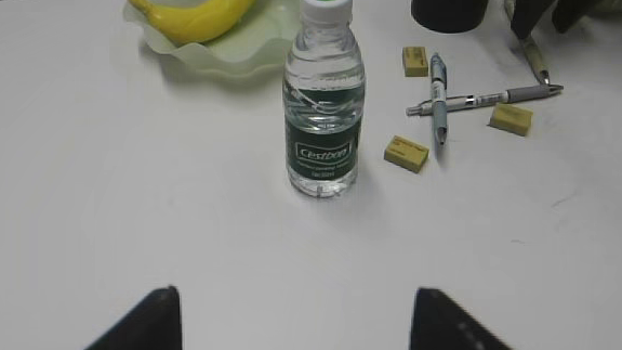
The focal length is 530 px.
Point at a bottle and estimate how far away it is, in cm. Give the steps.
Position in the image: (323, 67)
Edges: (283, 87), (364, 87)
Span in pixels = 364 − 283 = 81 px
Real span ≈ 5.4 cm
Depth = focal length × real span / span in pixels = 530 × 5.4 / 81 = 35.3 cm
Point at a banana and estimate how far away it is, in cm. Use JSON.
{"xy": [201, 23], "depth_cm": 54.5}
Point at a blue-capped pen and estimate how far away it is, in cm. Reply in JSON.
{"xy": [439, 124], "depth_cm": 44.2}
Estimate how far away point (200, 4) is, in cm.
55.3
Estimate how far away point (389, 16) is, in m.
0.59
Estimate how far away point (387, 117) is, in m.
0.49
